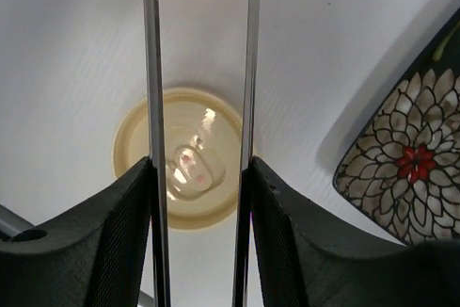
Would the black floral plate at x=425, y=169 be too far away for the gripper fingertips to reach if they can move at most 10 centimetres in a straight line? Write 1 for yes and 0 for no.
=> 1
Which horizontal direction in the frame leads the cream round lid at x=203, y=127 to the black floral plate at x=425, y=169?
=> right
